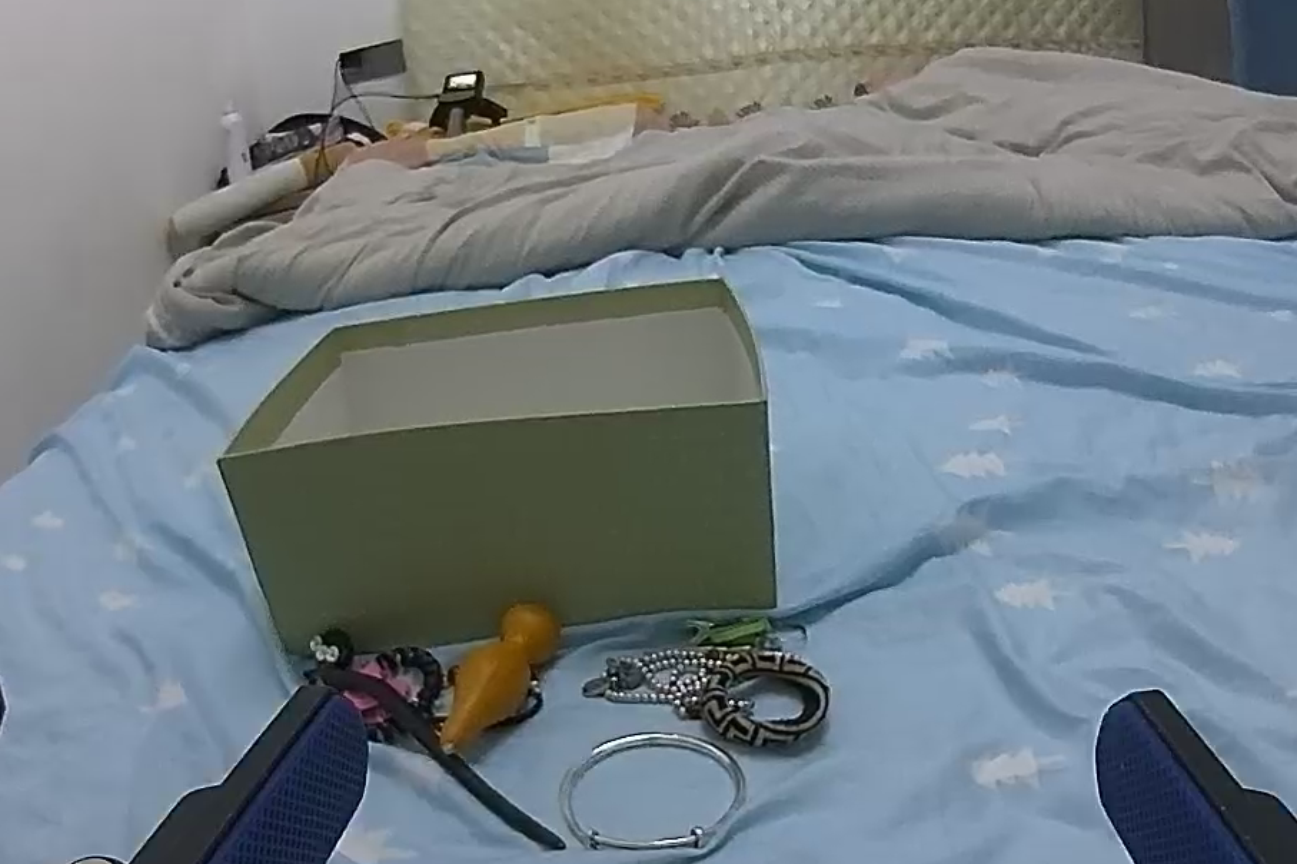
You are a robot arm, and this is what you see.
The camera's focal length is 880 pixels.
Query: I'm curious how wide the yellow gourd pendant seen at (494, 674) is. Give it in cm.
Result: 3.4 centimetres
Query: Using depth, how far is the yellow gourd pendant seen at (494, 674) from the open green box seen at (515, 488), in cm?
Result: 7.7 centimetres
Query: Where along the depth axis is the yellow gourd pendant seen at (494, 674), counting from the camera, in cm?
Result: 32.8 centimetres
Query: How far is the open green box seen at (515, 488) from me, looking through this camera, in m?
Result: 0.355 metres
